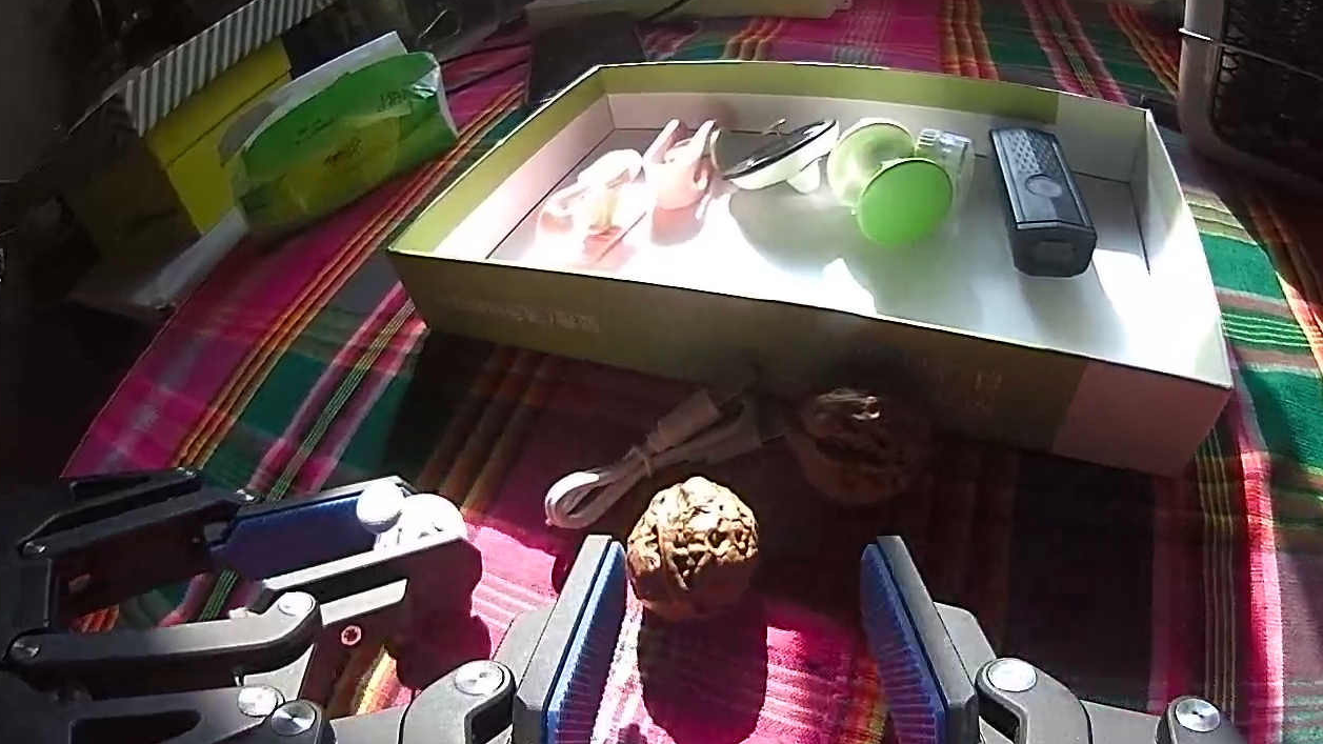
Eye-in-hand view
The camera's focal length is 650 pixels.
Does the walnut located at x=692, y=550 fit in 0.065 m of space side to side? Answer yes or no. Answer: Yes.
